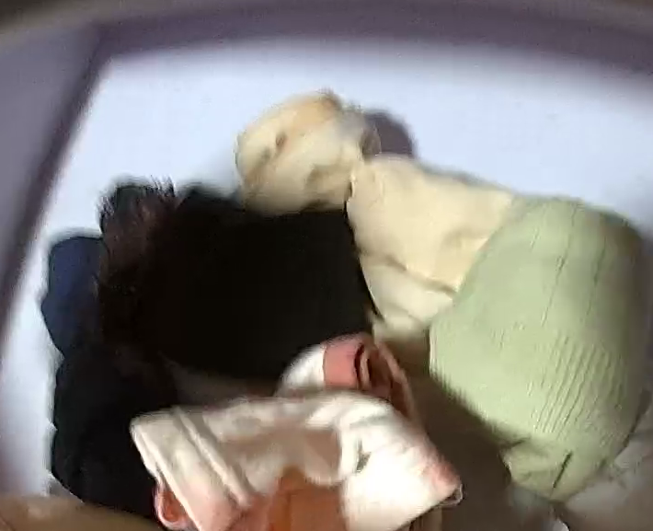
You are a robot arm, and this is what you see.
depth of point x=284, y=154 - 0.211 m.
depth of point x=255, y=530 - 0.103 m.
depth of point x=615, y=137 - 0.214 m.
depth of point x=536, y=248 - 0.153 m.
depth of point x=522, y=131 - 0.225 m.
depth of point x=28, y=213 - 0.303 m.
